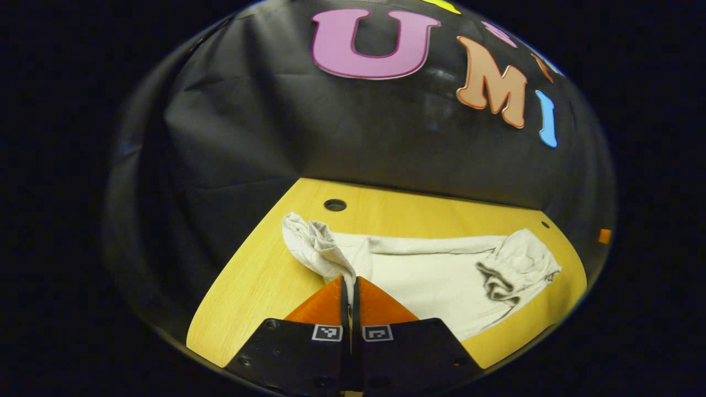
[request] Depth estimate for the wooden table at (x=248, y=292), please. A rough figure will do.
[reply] 18 centimeters.
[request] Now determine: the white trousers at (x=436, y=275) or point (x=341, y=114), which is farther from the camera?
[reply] Point (x=341, y=114).
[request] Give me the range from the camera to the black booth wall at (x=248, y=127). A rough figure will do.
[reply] 38 centimeters.
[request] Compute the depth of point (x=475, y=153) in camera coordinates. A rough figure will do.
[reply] 40 centimeters.
